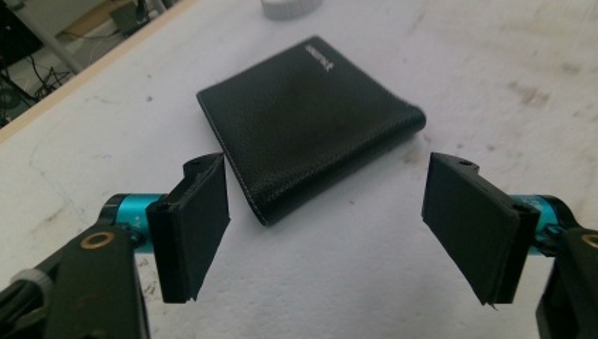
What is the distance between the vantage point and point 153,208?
7.3 cm

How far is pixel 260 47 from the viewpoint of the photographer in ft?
0.830

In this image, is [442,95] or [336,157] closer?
[336,157]

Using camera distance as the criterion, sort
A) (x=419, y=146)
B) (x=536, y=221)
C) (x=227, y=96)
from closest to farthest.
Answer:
(x=536, y=221), (x=419, y=146), (x=227, y=96)

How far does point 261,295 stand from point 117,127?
0.179 m

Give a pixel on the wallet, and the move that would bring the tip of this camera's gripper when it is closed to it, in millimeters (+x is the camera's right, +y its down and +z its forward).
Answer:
(310,123), offset (-3, -31, 54)

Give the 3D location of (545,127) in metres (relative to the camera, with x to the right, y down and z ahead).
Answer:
(0.123, -0.020, 0.151)

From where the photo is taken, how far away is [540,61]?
0.176 m

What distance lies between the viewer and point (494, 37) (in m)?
0.197

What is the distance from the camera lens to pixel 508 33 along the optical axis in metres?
0.196

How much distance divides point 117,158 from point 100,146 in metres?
0.026

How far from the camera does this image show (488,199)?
0.244 ft

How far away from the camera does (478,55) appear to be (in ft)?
0.625

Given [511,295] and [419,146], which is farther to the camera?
[419,146]

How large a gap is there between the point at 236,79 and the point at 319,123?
0.076 m

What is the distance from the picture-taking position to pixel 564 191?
13.1 centimetres

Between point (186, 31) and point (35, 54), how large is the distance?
2.009 meters

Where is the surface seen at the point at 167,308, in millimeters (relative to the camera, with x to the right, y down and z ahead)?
(-60, 65, 140)
